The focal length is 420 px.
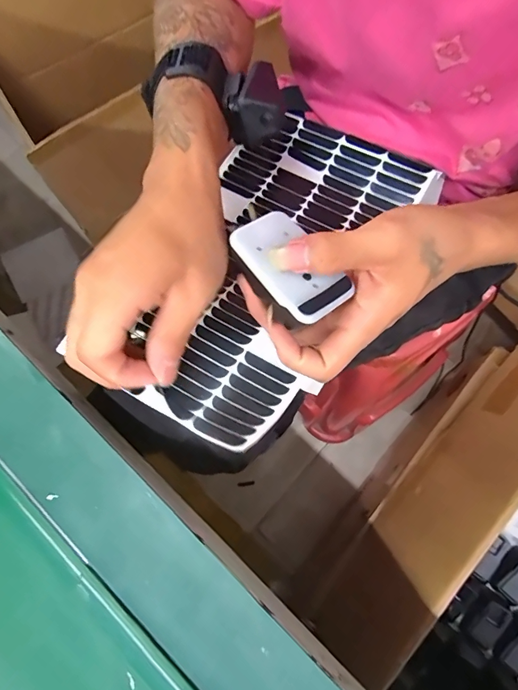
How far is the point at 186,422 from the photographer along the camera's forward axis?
0.250m

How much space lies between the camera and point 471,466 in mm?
593

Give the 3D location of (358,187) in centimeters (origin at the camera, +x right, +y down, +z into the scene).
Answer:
(8.2, -13.0, 34.7)

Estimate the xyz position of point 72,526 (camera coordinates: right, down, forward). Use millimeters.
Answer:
(-110, 107, 248)

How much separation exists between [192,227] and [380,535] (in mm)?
591

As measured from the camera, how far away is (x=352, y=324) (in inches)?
9.34

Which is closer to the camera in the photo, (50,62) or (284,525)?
(50,62)

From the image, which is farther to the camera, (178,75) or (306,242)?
(178,75)

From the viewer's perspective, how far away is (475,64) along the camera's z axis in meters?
0.254

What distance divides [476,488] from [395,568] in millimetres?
156

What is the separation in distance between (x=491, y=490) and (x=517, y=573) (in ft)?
0.364

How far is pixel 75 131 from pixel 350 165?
1.188 ft

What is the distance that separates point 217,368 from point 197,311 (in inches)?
1.65

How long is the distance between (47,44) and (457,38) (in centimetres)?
77.1

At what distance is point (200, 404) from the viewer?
260mm

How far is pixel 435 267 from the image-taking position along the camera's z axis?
236mm

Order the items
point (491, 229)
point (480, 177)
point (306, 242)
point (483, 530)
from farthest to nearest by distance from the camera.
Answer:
point (483, 530), point (480, 177), point (491, 229), point (306, 242)

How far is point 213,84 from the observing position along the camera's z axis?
0.288 m

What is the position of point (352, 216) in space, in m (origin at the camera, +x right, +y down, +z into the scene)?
(0.076, -0.105, 0.345)

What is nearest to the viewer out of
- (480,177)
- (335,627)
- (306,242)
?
(306,242)

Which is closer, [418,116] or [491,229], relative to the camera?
[491,229]

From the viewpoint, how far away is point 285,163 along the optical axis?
0.365m

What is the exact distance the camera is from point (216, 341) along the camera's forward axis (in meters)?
0.275
